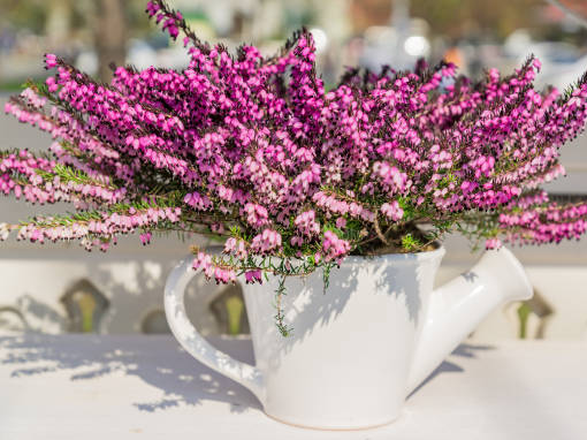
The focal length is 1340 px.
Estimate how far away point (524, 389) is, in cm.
84.9
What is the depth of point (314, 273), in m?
0.753
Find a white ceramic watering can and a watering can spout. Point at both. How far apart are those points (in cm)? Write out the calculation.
White ceramic watering can: at (355, 334), depth ≈ 76.4 cm
Watering can spout: at (466, 308), depth ≈ 81.6 cm
Offset in the image plane ≈ 6.9 cm
Depth offset = 81.6 - 76.4 = 5.2 cm
Total distance = √(offset in the image plane² + depth offset²) = √(6.9² + 5.2²) = 8.6 cm
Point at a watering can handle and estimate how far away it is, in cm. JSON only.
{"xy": [198, 340], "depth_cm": 79.1}
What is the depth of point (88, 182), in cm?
75.3
